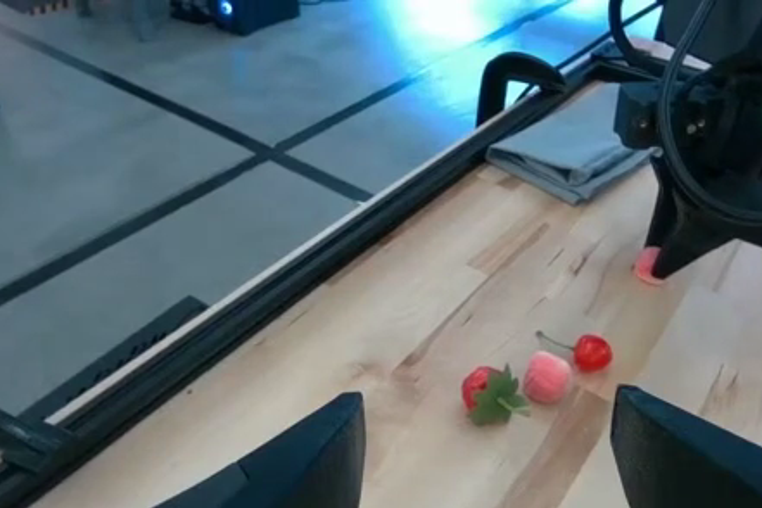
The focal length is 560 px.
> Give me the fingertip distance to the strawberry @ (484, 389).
218 millimetres
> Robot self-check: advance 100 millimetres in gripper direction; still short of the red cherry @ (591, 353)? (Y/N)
Y
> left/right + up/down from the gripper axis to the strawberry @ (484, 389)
18 millimetres right, 95 millimetres down
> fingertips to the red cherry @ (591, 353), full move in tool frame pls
91 millimetres right, 90 millimetres down, 237 millimetres forward
